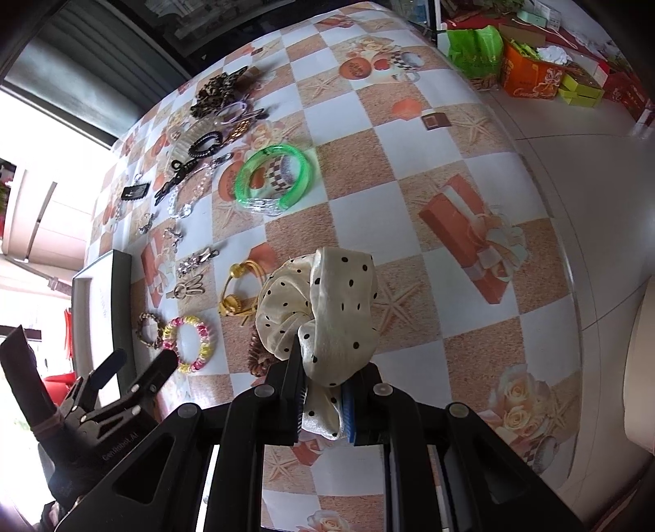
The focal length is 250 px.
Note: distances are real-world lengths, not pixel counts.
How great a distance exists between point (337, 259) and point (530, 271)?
0.164m

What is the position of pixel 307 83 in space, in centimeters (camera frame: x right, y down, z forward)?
(-1.7, -24.9, 24.8)

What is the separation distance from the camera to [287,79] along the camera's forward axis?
0.262 meters

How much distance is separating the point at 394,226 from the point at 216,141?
241mm

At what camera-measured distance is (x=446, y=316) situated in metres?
0.168

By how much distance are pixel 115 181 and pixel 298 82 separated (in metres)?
0.435

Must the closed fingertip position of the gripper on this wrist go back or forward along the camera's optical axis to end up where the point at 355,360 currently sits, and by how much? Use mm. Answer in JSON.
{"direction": "back", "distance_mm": 43}

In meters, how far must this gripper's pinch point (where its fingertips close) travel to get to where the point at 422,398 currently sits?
0.099

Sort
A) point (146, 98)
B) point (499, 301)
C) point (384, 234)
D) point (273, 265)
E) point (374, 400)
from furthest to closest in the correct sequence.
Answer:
point (146, 98)
point (273, 265)
point (384, 234)
point (499, 301)
point (374, 400)

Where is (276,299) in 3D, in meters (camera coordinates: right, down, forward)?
(-0.021, 0.010, 0.122)

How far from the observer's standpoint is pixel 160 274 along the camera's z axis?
272 millimetres

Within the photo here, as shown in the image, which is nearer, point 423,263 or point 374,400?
point 374,400

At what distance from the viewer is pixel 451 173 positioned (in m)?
0.177

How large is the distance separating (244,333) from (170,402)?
0.151 metres

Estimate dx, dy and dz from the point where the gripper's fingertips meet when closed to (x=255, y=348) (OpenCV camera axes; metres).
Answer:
(-0.057, 0.023, 0.078)

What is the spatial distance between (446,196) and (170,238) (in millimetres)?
306

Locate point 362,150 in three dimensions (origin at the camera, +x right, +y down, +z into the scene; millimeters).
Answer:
(38, -120, 210)

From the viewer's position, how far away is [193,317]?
0.781 ft

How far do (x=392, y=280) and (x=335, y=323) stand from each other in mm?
113

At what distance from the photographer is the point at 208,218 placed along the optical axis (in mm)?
258

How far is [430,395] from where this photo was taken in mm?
163

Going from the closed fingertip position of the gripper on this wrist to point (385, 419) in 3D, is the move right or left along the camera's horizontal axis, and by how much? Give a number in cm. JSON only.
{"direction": "right", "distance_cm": 1.9}

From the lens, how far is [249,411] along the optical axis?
6.6 centimetres

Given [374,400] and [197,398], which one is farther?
[197,398]

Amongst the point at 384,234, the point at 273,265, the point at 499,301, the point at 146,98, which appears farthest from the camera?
the point at 146,98

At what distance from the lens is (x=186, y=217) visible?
0.888 feet
